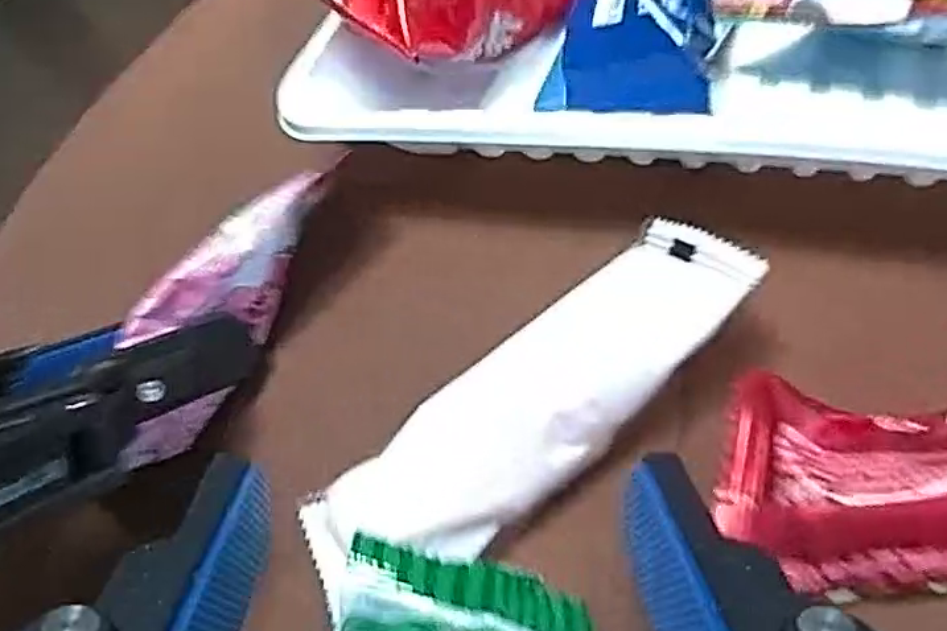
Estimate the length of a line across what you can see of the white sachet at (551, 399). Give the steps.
Physical span ≈ 10.8 cm
Endpoints: (323, 580), (742, 248)
Apparent span = sqrt((742 - 323)^2 + (580 - 248)^2) = 535 px
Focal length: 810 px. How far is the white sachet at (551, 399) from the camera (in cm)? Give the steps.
Depth = focal length * physical span / apparent span = 810 * 10.8 / 535 = 16.4 cm
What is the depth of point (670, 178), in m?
0.197
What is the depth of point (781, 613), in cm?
7.9
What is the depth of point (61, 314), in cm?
28.4
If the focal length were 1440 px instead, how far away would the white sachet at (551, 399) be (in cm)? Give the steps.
Depth = focal length * physical span / apparent span = 1440 * 10.8 / 535 = 29.1 cm
